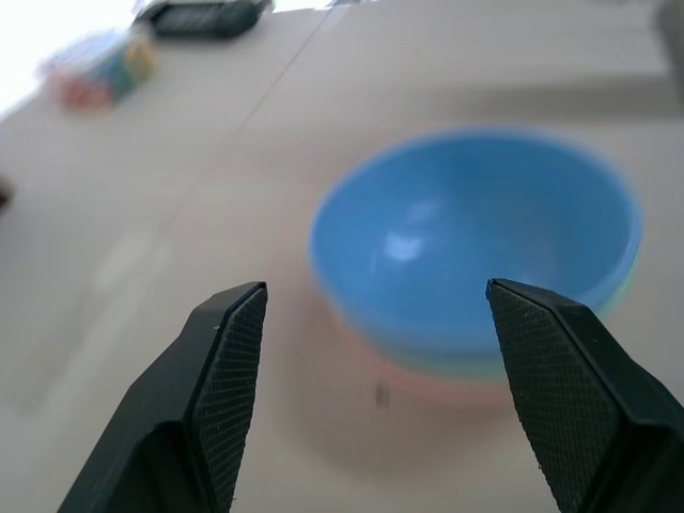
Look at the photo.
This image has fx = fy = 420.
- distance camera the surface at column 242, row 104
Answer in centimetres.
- 49.5 centimetres
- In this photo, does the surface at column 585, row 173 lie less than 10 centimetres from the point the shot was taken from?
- no
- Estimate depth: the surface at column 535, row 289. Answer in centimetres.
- 9.0 centimetres
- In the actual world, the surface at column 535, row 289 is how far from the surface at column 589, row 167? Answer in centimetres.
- 15.1 centimetres
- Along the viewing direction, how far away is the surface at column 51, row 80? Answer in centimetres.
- 53.5 centimetres
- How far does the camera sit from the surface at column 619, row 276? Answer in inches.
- 6.8 inches
